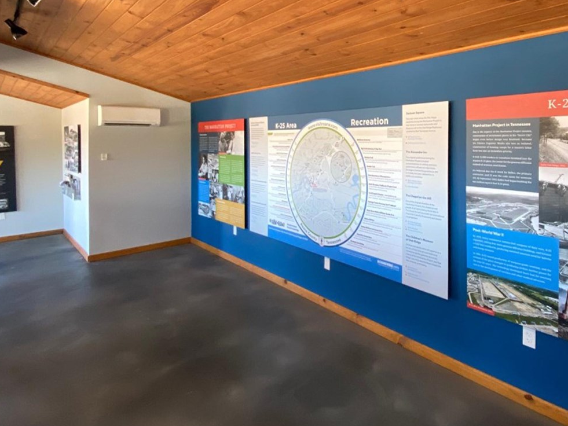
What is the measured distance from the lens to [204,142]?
6250 millimetres

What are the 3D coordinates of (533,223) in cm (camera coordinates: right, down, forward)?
(154, 7, 219)

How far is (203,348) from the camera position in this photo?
3528mm

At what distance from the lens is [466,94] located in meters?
2.53

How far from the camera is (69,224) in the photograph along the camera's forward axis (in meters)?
7.60

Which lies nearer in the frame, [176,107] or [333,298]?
[333,298]

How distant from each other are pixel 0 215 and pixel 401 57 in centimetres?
737

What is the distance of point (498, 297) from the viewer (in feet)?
8.00

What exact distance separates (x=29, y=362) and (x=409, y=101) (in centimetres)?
360

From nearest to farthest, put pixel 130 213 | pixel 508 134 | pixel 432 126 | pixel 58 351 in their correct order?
1. pixel 508 134
2. pixel 432 126
3. pixel 58 351
4. pixel 130 213

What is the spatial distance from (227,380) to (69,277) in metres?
3.42

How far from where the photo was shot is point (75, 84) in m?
5.81

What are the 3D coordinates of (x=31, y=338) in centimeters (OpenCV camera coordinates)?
(-212, 107, 392)

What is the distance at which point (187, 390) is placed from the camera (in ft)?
9.68

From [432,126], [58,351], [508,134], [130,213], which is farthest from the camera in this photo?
[130,213]

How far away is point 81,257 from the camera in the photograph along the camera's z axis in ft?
21.3

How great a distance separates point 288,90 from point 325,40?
4.75 feet

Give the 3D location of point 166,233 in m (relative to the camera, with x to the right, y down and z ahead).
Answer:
(-1.84, 0.32, 6.91)

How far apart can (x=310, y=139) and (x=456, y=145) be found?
170 centimetres

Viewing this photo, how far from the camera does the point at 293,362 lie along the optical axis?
3.17 metres

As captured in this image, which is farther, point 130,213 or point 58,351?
point 130,213

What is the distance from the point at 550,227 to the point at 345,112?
204 centimetres
